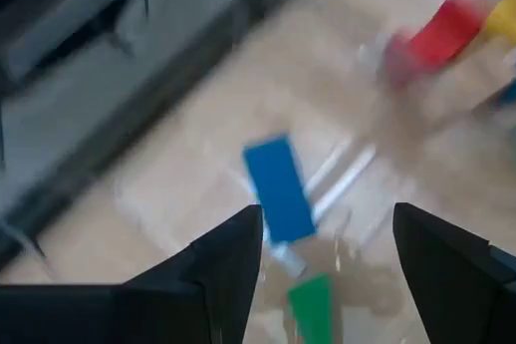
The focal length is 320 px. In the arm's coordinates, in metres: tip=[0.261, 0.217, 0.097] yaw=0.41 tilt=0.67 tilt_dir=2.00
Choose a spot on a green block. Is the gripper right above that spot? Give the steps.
Green block: pixel (311, 306)
Going straight down, the gripper lands at: (318, 249)
Error right in the image: about -0.006 m
Error up in the image: about -0.033 m
Image right, in the arm's axes = (cos(yaw), sin(yaw)) = (cos(0.41), sin(0.41)) = (0.917, 0.399)
Image up, in the arm's axes = (-sin(yaw), cos(yaw)) = (-0.399, 0.917)
Move = error right * image right + error up * image up = -0.006 * (0.917, 0.399) + (-0.033) * (-0.399, 0.917) = (0.008, -0.033) m
New position = tip + move = (0.261, 0.217) + (0.008, -0.033) = (0.269, 0.184) m
Length of the move = sqrt(0.008^2 + (-0.033)^2) = 0.034 m
Lined up (within 0.02 m)? 0.034 >= 0.02, so no
